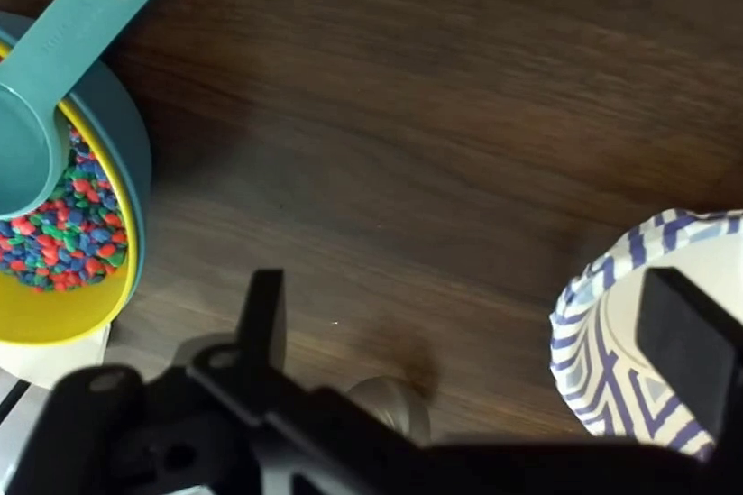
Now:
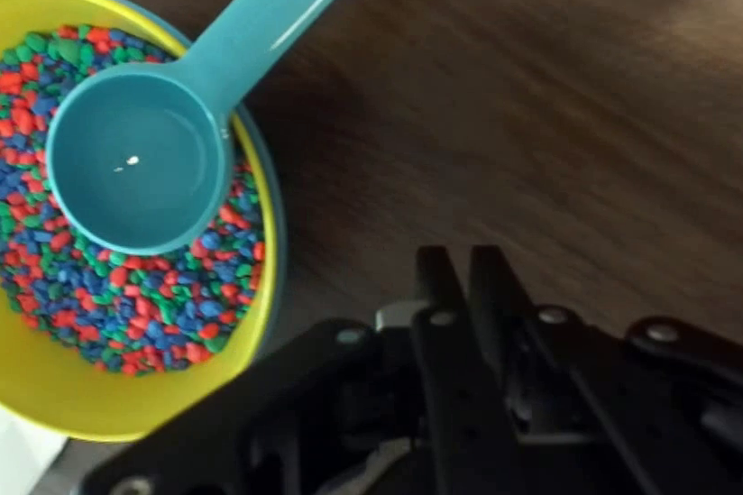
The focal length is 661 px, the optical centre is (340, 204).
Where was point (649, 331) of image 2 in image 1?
on the gripper
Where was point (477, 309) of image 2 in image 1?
on the gripper
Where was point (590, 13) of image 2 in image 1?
out of view
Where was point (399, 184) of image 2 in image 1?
out of view
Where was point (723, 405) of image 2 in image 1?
on the gripper
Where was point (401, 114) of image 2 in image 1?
out of view
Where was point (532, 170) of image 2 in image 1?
out of view
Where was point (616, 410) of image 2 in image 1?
on the gripper
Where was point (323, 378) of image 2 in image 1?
on the gripper
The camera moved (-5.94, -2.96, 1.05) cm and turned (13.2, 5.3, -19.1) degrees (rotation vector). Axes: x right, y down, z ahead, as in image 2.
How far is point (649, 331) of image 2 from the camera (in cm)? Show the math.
In image 1: it moves with the camera, so can't triangulate
Depth by eye ≈ 12.1 cm
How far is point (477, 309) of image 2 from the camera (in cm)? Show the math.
In image 1: it moves with the camera, so can't triangulate
Depth by eye ≈ 15.6 cm
